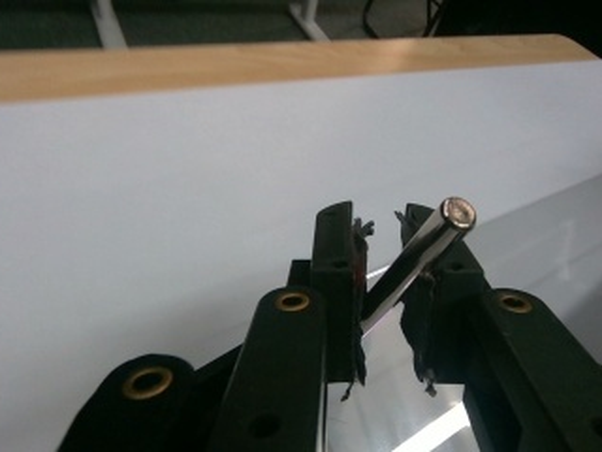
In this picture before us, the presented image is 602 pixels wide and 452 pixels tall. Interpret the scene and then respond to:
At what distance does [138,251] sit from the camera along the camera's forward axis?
0.592 feet

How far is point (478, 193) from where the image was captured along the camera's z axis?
245mm

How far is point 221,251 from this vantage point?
0.187 meters

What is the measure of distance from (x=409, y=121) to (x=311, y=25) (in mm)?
1670

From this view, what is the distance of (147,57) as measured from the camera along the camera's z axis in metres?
0.309

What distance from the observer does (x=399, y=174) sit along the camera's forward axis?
24.4 cm

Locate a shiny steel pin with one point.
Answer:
[418, 264]

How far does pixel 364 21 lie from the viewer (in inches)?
75.22

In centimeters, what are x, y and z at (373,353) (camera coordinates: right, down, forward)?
(3.0, 5.2, 16.6)

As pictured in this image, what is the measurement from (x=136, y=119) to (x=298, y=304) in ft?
0.650

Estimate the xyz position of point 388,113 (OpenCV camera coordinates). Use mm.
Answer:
(62, -79, 284)

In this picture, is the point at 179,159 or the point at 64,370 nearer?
the point at 64,370

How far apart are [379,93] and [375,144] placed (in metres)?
0.063

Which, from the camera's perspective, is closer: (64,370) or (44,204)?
(64,370)

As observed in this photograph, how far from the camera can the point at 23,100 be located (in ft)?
0.839

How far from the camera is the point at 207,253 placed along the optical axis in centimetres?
18.5

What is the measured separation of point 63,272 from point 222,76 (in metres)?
0.197

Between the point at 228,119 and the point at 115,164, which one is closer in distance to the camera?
the point at 115,164
